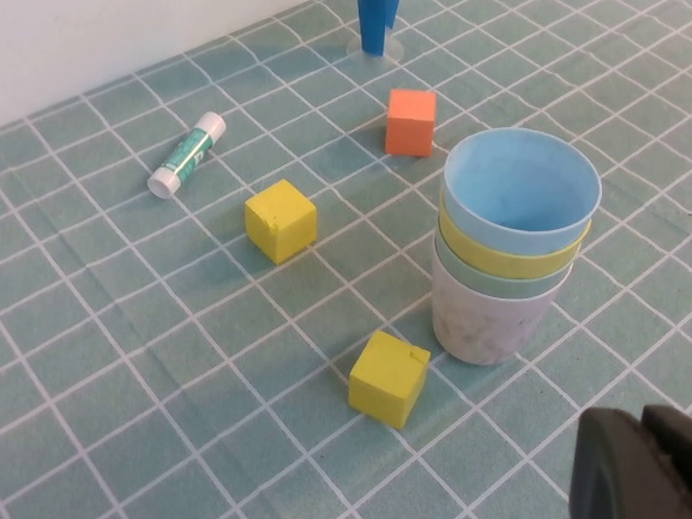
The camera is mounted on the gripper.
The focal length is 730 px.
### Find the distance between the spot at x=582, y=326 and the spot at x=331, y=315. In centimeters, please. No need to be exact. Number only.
16

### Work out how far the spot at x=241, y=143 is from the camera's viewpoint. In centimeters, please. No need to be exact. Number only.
58

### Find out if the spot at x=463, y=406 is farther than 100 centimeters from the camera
nope

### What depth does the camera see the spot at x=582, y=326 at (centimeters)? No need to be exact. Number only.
47

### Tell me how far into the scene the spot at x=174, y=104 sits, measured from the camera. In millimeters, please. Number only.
607

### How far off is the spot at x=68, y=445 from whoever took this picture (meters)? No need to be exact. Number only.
0.41

